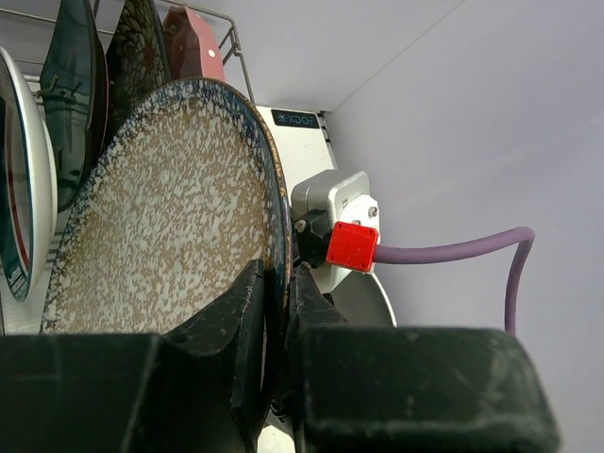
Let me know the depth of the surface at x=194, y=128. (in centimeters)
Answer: roughly 20.2 centimeters
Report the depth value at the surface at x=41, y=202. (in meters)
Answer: roughly 0.237 meters
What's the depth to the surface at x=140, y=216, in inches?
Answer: roughly 8.8 inches
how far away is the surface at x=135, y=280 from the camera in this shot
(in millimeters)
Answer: roughly 214 millimeters
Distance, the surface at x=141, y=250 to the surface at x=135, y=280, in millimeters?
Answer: roughly 18 millimeters
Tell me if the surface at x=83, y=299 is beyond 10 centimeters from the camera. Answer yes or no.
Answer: yes
